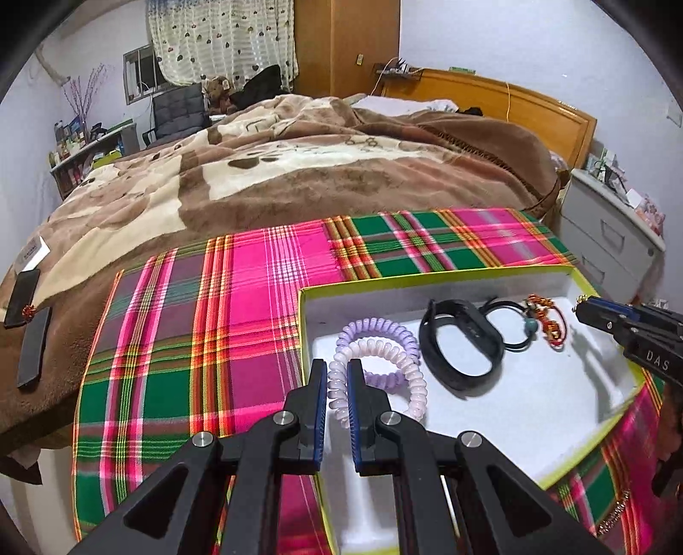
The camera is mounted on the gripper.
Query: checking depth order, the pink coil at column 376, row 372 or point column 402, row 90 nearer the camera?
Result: pink coil at column 376, row 372
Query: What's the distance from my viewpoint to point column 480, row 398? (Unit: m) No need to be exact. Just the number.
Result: 0.14
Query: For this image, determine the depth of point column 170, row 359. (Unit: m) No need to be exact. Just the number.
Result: 0.16
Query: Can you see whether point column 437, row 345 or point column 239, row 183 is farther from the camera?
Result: point column 239, row 183
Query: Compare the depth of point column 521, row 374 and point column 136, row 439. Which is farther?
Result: point column 521, row 374
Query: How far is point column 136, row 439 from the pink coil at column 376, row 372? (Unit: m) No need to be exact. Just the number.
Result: 0.16
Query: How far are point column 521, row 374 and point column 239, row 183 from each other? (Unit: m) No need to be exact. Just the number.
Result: 0.57
